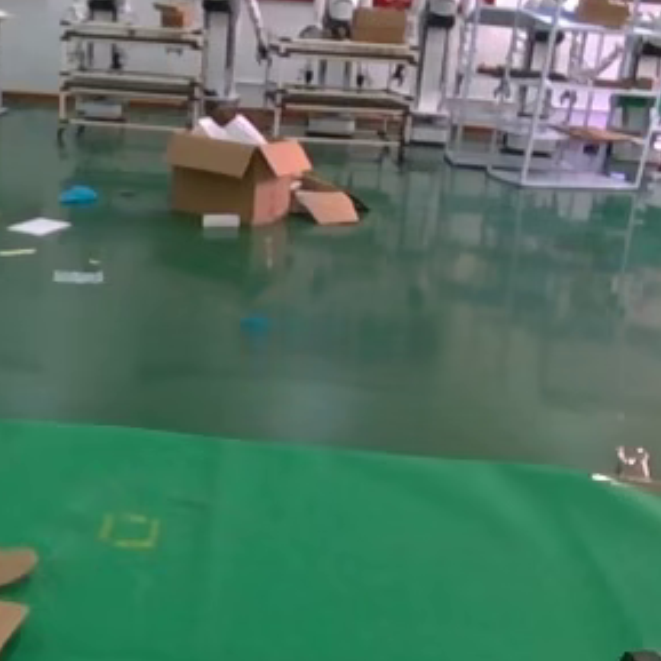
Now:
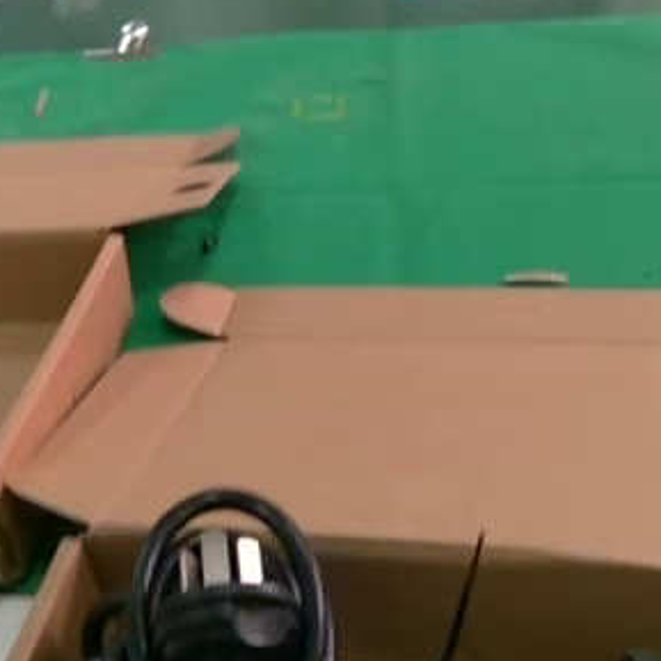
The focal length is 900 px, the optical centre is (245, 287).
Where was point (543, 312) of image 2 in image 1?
out of view
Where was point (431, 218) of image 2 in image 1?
out of view
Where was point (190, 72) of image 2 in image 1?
[3, 459]
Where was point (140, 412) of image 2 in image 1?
out of view
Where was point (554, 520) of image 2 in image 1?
out of view
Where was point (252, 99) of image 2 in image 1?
[61, 508]
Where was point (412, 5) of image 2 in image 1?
[262, 336]
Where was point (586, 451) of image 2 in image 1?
out of view
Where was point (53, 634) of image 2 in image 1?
out of view
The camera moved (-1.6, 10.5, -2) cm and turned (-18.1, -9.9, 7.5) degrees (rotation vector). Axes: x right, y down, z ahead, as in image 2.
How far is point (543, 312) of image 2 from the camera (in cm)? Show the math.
Match in image 1: out of view, so can't triangulate
Estimated depth ≈ 44.4 cm
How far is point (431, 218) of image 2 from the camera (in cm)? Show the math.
Match in image 1: out of view, so can't triangulate
Estimated depth ≈ 53.4 cm
